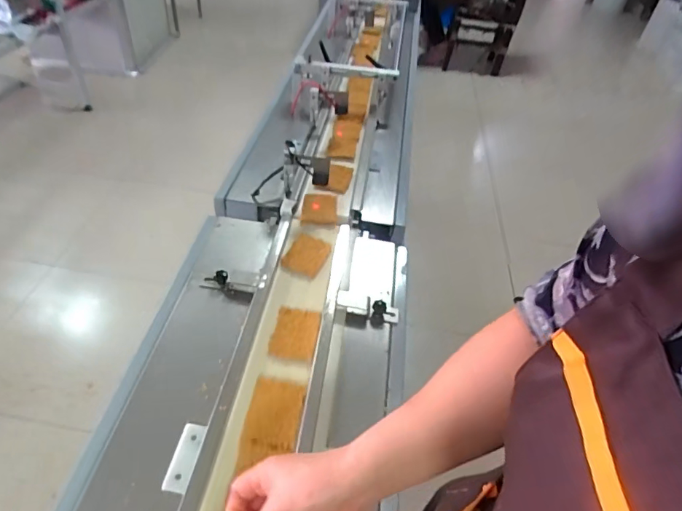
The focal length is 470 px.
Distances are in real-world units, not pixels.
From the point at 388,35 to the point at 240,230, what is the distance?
1.171 meters

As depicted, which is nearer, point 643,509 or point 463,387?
point 643,509

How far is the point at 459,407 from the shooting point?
0.410 metres

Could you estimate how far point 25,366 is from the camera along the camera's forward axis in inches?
55.07

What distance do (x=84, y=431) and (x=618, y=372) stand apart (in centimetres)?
143.3

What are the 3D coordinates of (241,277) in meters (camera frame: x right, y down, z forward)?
(-0.168, 0.037, 0.774)

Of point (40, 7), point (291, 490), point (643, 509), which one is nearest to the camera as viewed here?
point (643, 509)

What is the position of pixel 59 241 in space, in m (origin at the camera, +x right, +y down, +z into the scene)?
(-1.078, -0.055, 1.715)

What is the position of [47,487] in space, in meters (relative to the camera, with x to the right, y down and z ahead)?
(-0.764, 0.604, 1.165)

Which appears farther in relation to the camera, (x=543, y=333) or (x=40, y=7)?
(x=40, y=7)

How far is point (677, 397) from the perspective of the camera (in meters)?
0.197

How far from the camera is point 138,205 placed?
181.7cm

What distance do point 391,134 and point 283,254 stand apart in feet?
1.696

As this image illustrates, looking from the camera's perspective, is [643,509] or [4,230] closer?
[643,509]

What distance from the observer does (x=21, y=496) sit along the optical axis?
3.720ft

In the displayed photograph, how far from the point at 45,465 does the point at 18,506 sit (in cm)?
10.7

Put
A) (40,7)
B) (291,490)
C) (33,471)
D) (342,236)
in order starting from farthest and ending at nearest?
(40,7) > (33,471) > (342,236) > (291,490)

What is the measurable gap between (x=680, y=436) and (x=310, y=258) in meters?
0.675

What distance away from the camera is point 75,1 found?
2.128 meters

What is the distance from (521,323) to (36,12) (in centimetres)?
252.0

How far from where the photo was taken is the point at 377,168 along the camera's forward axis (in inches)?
41.31

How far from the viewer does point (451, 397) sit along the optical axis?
0.412 meters

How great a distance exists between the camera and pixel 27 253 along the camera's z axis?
5.657 feet
